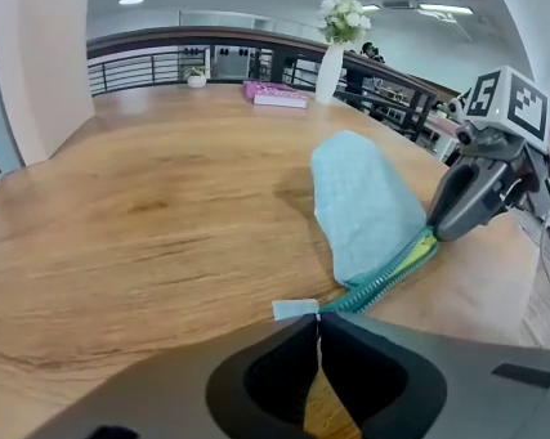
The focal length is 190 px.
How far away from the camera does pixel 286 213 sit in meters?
0.19

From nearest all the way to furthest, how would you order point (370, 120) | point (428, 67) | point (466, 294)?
point (466, 294), point (370, 120), point (428, 67)

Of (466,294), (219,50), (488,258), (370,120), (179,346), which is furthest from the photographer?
(219,50)

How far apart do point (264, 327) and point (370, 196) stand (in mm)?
155

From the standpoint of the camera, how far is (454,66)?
2385mm

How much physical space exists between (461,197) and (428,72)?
17.666ft

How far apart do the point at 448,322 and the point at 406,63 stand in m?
5.75

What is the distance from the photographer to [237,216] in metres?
0.18

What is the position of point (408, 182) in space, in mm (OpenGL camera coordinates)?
(219, 64, -272)

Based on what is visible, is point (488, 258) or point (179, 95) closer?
point (488, 258)

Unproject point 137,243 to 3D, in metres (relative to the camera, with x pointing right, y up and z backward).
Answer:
(-0.114, -0.020, -0.150)

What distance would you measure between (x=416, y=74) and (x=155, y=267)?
18.599ft

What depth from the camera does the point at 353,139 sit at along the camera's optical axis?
200mm

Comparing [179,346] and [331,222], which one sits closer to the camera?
[179,346]

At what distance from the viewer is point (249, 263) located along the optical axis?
148 millimetres

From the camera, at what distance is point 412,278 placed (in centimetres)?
14.4

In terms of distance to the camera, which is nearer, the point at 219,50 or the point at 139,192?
the point at 139,192

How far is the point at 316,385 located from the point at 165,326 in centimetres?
10.0

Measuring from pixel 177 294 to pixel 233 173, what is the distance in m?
0.15

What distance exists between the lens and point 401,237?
6.34 inches

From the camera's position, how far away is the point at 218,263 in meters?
0.14

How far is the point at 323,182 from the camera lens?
0.599ft

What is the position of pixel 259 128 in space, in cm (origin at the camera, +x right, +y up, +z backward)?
(-3.3, 17.0, -35.0)
